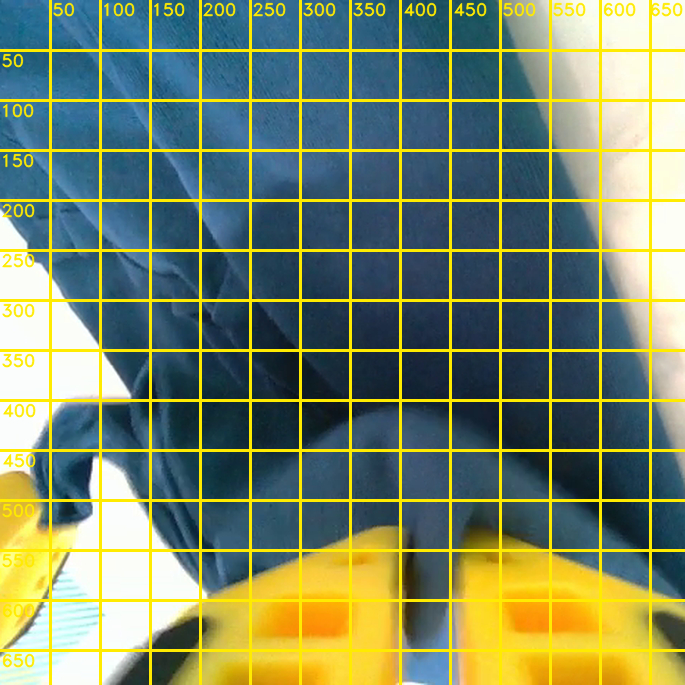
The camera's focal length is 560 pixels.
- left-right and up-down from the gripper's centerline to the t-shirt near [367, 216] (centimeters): left by 1, up by 5
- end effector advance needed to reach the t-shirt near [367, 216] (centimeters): 5
